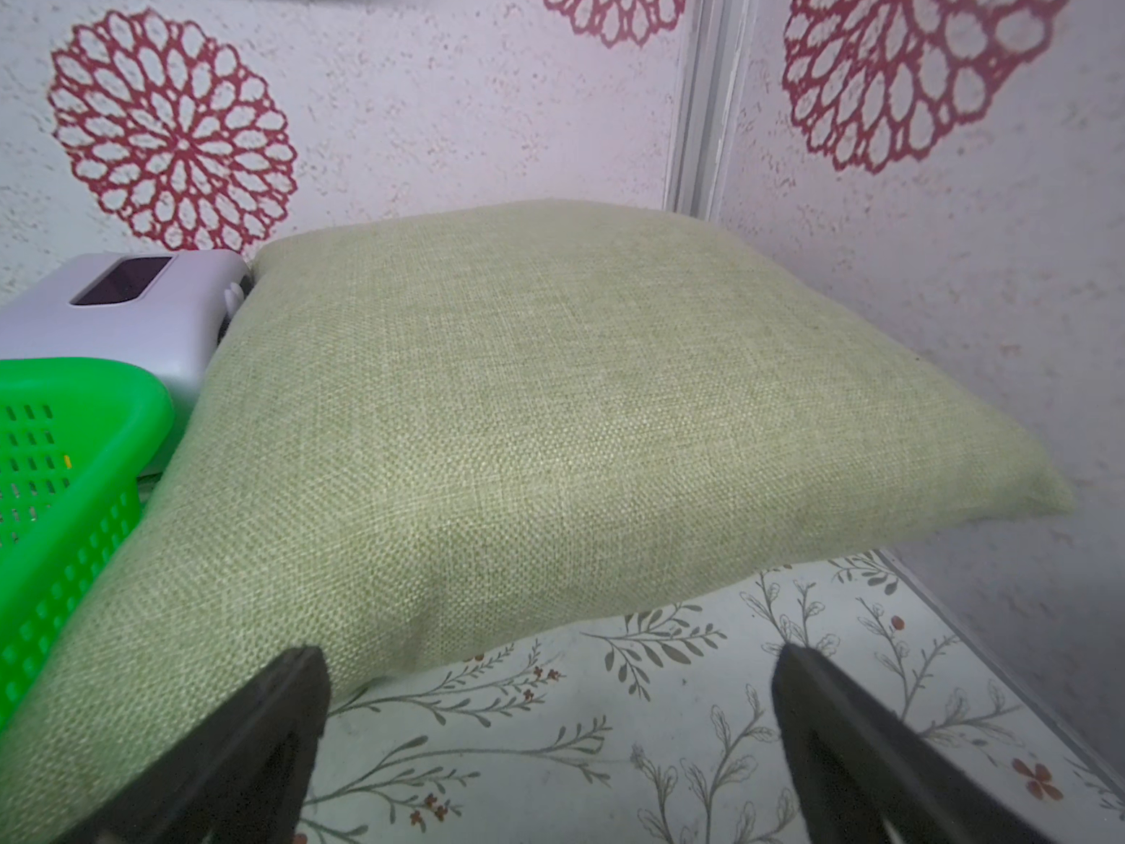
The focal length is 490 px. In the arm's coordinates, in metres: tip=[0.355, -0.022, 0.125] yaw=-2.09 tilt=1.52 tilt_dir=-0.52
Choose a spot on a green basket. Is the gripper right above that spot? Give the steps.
Green basket: at (3, 451)
Spot straight below the gripper: below the picture
Error right in the picture ≈ -0.261 m
Error up in the picture ≈ 0.130 m
Picture right, in the arm's axes = (cos(yaw), sin(yaw)) = (cos(-2.09), sin(-2.09)) = (-0.496, -0.868)
Picture up, in the arm's axes = (-sin(yaw), cos(yaw)) = (0.868, -0.496)
Move = error right × picture right + error up × picture up = -0.261 × (-0.496, -0.868) + 0.130 × (0.868, -0.496) = (0.242, 0.162) m
New position = tip + move = (0.355, -0.022) + (0.242, 0.162) = (0.597, 0.140) m
Length of the move = √(0.242² + 0.162²) = 0.291 m
Lined up (within 0.02 m)? 0.291 ≥ 0.02, so no
